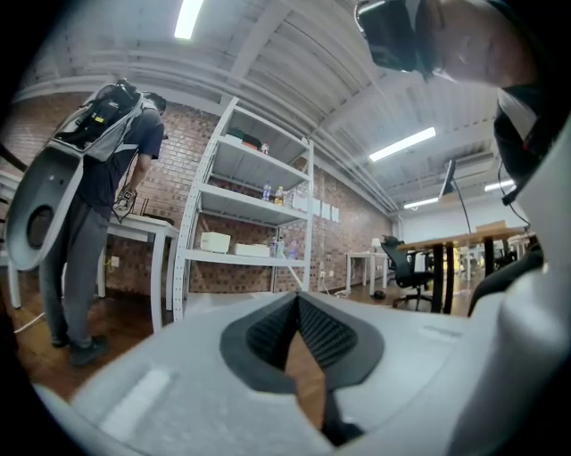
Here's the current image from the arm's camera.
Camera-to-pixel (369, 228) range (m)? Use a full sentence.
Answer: The photo places pixel (369, 228) at a depth of 3.12 metres.
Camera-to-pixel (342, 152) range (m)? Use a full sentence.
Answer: The photo places pixel (342, 152) at a depth of 2.17 metres.
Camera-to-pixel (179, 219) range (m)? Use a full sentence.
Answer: The photo places pixel (179, 219) at a depth of 1.09 metres.
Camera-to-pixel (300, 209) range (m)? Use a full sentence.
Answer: The photo places pixel (300, 209) at a depth of 1.95 metres.
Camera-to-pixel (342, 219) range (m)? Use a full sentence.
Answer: The photo places pixel (342, 219) at a depth of 2.44 metres.
